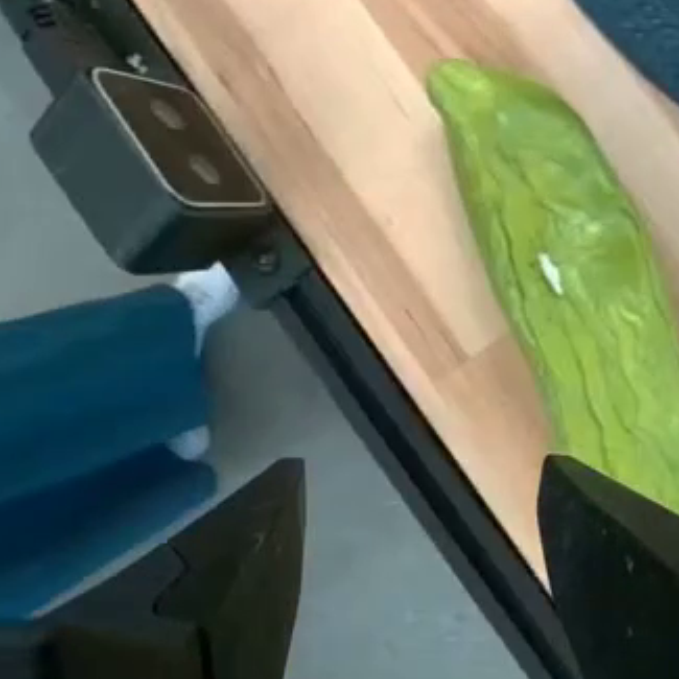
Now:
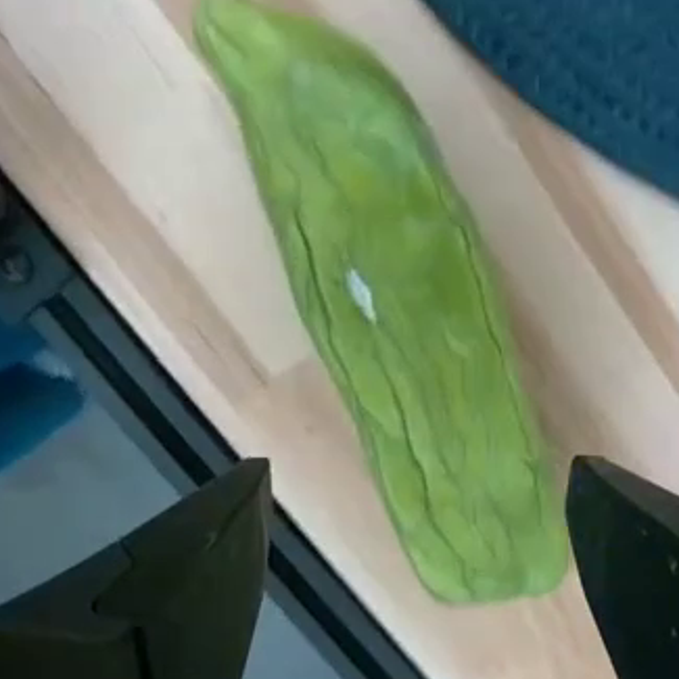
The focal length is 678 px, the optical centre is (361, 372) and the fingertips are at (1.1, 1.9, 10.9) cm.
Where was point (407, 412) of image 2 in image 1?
[587, 371]
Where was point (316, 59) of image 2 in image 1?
[516, 98]
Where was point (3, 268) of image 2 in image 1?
[256, 261]
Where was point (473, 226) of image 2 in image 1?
[643, 217]
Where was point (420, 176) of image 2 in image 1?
[600, 179]
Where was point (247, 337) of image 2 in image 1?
[449, 320]
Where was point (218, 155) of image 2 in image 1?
[437, 171]
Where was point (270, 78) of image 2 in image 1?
[481, 112]
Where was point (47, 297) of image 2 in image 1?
[287, 287]
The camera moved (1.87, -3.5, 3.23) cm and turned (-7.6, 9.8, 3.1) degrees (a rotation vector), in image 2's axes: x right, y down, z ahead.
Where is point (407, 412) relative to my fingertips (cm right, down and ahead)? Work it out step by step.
Same point in image 1: (587, 371)
Lens distortion: small
With the camera's turn undone = (587, 371) rotated by (7.6, -9.8, -3.1) degrees = (463, 273)
Shift in y = 273 - 412 = -139 px
Pixels from centre = 273 - 372 = -99 px
Depth = (focal length * move down - pixels from centre * move ahead) / shift = (678 * (-3.5) - (-99) * 3.23) / (-139) = (-2373 - (-319.77)) / (-139) = -2053.23 / (-139) = 14.8 cm
Right of the camera = (x - centre x) * depth / focal length = (407 - 361) * 14.8 / 678 = 1.0 cm
Down from the camera = (y - centre y) * depth / focal length = (412 - 372) * 14.8 / 678 = 0.9 cm
Offset = (right, down, depth) - fingertips = (1.0, 0.9, 14.8) - (1.1, 1.9, 10.9) = (-0.1, -1.0, 3.9) cm
Is that point where the fingertips would close? no
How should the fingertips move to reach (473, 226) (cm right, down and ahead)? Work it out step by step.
Same point in image 1: (643, 217)
Lens distortion: small
With the camera's turn undone = (643, 217) rotated by (7.6, -9.8, -3.1) degrees = (512, 118)
Shift in y = 118 - 226 = -108 px
Pixels from centre = 118 - 372 = -254 px
Depth = (focal length * move down - pixels from centre * move ahead) / shift = (678 * (-3.5) - (-254) * 3.23) / (-108) = (-2373 - (-820.42)) / (-108) = -1552.58 / (-108) = 14.4 cm
Right of the camera = (x - centre x) * depth / focal length = (473 - 361) * 14.4 / 678 = 2.4 cm
Down from the camera = (y - centre y) * depth / focal length = (226 - 372) * 14.4 / 678 = -3.1 cm
Offset = (right, down, depth) - fingertips = (2.4, -3.1, 14.4) - (1.1, 1.9, 10.9) = (1.3, -5.0, 3.5) cm
Is that point where the fingertips would close? no
